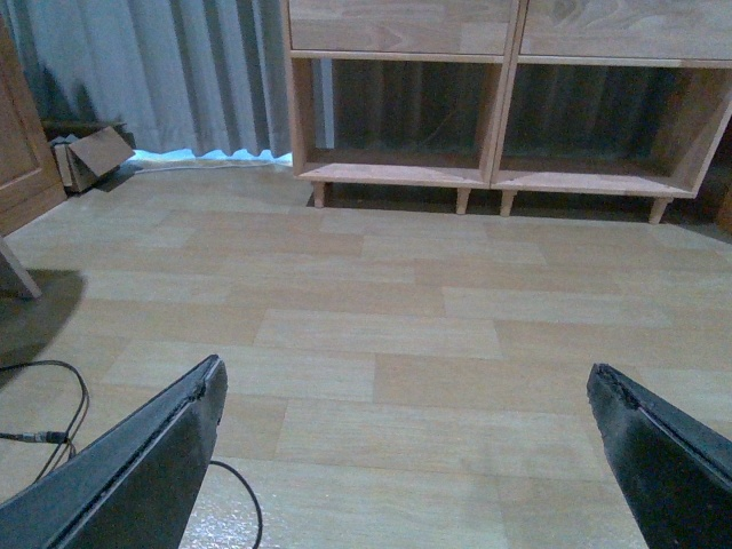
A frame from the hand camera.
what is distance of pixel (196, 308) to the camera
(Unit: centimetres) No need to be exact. 101
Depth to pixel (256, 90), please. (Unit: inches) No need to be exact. 67
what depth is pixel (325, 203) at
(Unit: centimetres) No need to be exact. 151
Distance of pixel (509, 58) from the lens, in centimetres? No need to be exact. 118
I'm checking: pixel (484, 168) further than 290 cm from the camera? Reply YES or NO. NO
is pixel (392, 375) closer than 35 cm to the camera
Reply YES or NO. NO
